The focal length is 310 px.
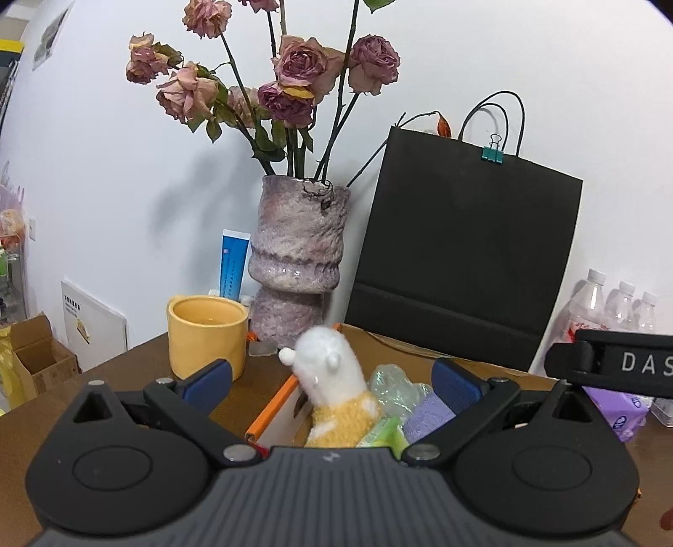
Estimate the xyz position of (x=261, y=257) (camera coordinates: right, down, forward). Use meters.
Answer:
(-0.096, -0.035, 0.415)

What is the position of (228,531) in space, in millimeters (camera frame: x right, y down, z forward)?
(-16, 39, 36)

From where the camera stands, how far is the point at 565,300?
41.8cm

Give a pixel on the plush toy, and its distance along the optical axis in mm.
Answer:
[334,391], 241 mm

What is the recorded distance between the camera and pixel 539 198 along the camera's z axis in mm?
302

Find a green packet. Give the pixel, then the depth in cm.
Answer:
[382, 431], 20.4 cm

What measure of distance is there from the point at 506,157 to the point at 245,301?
0.444m

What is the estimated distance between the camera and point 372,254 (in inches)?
14.85

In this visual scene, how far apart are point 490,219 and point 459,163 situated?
0.075 m

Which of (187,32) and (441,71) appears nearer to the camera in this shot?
(441,71)

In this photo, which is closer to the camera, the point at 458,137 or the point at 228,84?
the point at 458,137

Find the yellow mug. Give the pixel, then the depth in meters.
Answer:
(206, 334), 0.305 meters

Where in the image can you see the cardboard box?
[269,410]

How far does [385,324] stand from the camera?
0.384m

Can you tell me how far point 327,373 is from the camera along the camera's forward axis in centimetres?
23.8

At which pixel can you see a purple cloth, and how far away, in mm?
[428, 414], 262 mm

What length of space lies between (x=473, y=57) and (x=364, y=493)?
22.60 inches

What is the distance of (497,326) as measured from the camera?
343 mm

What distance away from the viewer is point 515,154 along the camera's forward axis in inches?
15.75

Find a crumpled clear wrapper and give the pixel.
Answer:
[393,385]

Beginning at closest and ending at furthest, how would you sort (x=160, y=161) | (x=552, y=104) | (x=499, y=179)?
(x=499, y=179)
(x=552, y=104)
(x=160, y=161)

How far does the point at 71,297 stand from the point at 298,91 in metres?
1.022

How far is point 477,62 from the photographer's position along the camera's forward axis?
38.0 cm
